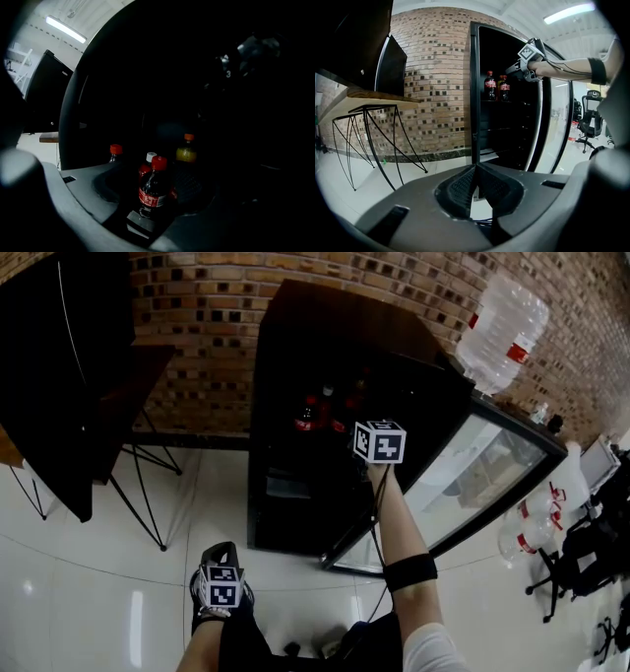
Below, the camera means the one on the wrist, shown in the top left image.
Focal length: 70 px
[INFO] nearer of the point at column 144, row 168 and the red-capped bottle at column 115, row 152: the red-capped bottle at column 115, row 152
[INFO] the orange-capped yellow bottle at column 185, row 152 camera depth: 19 centimeters
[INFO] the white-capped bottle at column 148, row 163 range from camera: 18 centimeters
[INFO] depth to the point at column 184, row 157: 19 centimeters
